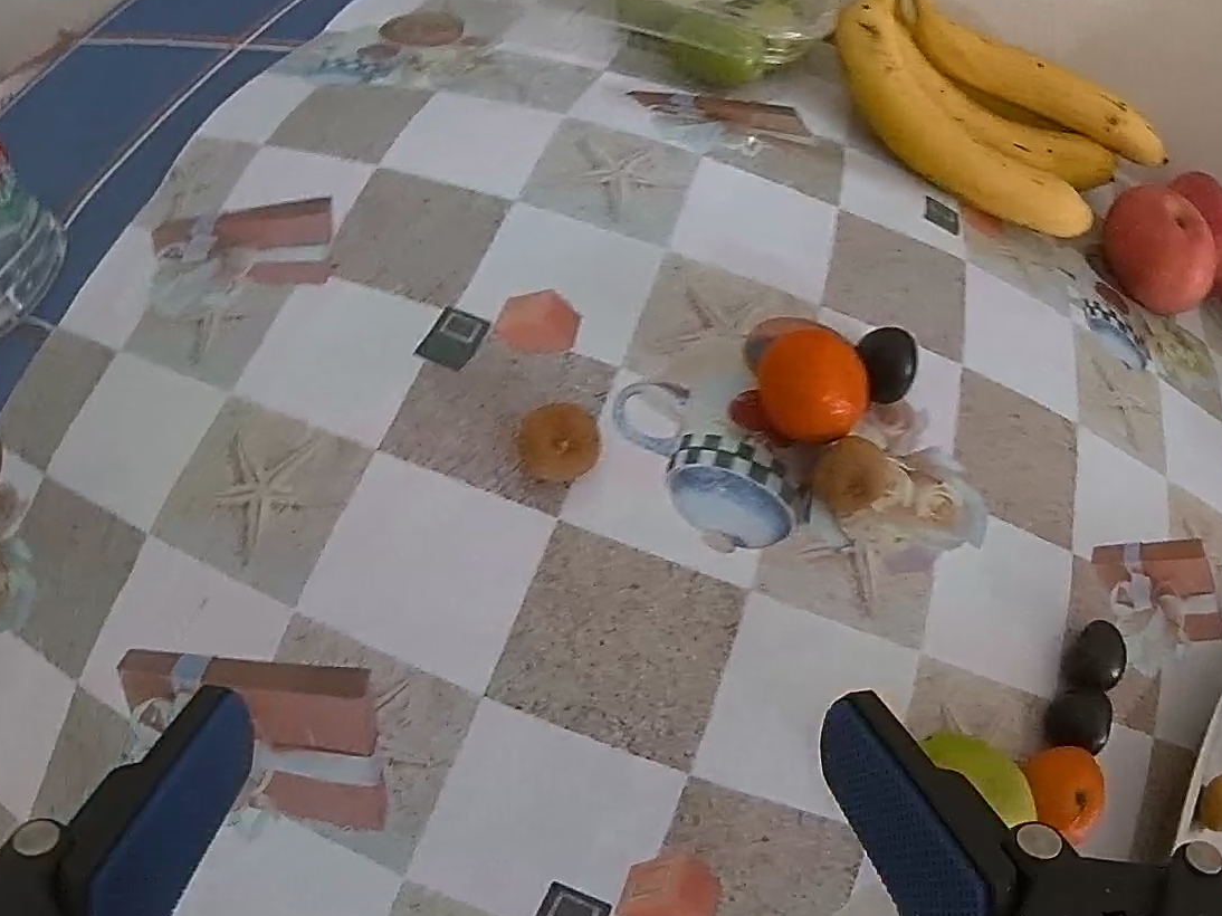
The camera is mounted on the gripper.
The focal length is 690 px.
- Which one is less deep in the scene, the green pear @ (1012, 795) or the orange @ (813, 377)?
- the green pear
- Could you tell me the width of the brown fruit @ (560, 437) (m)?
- approx. 0.026 meters
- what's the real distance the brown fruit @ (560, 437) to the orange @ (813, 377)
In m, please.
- approx. 0.085 meters
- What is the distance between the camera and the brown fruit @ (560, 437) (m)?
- approx. 0.212 meters
